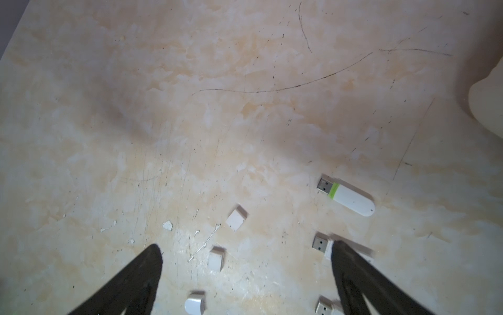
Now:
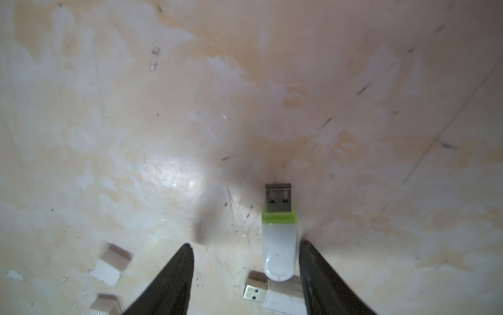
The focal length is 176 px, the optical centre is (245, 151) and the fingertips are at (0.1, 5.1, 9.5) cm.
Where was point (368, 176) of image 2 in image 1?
[375, 175]
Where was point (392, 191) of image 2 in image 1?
[388, 184]
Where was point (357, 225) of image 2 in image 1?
[375, 202]
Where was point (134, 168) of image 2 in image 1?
[267, 163]
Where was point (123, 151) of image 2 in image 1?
[265, 154]
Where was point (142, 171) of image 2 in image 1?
[270, 164]
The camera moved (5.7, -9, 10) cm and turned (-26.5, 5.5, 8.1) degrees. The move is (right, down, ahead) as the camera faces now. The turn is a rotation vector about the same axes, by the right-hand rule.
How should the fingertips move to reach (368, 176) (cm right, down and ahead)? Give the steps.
In image 1: (375, 175)
Lens distortion: small
With the camera's turn undone = (375, 175) rotated by (26.5, -5.5, -8.1) degrees = (354, 75)
Shift in y = 75 − 176 = -101 px
Pixels from centre = 75 − 151 = -76 px
Depth = (focal length × move down − pixels from centre × move ahead) ÷ shift = (176 × (-9) − (-76) × 10) ÷ (-101) = (-1584 − (-760)) ÷ (-101) = -824 ÷ (-101) = 8.2 cm
Right of the camera = (x − centre x) × depth ÷ focal length = (368 − 245) × 8.2 ÷ 176 = 5.7 cm
Down from the camera = (y − centre y) × depth ÷ focal length = (176 − 151) × 8.2 ÷ 176 = 1.2 cm
From the fingertips = (right, down, depth) − fingertips = (5.7, 1.2, 8.2) − (0.1, 5.1, 9.5) = (5.6, -3.9, -1.3) cm
Between the fingers? no
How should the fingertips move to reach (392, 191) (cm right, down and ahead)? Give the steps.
In image 1: (388, 184)
Lens distortion: small
With the camera's turn undone = (388, 184) rotated by (26.5, -5.5, -8.1) degrees = (365, 82)
Shift in y = 82 − 191 = -109 px
Pixels from centre = 82 − 151 = -69 px
Depth = (focal length × move down − pixels from centre × move ahead) ÷ shift = (176 × (-9) − (-69) × 10) ÷ (-109) = (-1584 − (-690)) ÷ (-109) = -894 ÷ (-109) = 8.2 cm
Right of the camera ≈ 6.8 cm
Down from the camera ≈ 1.7 cm
From the fingertips = (right, down, depth) − fingertips = (6.8, 1.7, 8.2) − (0.1, 5.1, 9.5) = (6.7, -3.4, -1.3) cm
Between the fingers? no
